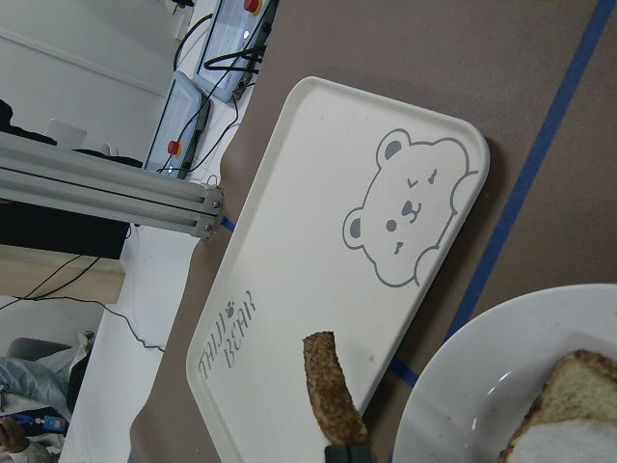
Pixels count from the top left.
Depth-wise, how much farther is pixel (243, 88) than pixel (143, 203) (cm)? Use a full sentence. Along the depth axis, pixel (243, 88) lies beyond pixel (143, 203) by 29.5 centimeters.
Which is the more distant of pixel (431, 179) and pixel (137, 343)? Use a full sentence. Of pixel (431, 179) and pixel (137, 343), the one sitting further away is pixel (137, 343).
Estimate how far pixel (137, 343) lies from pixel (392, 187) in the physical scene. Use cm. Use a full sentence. Taking depth into account, pixel (392, 187) and pixel (137, 343) are 88.9 centimeters apart.
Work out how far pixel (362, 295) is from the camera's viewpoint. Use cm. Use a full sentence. The range from the camera to pixel (362, 295) is 35.7 centimeters.
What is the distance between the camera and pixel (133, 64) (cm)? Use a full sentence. The estimated depth of pixel (133, 64) from the camera is 221.3 centimeters.
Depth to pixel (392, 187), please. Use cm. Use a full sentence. From the look of it, pixel (392, 187) is 35.3 centimeters from the camera.
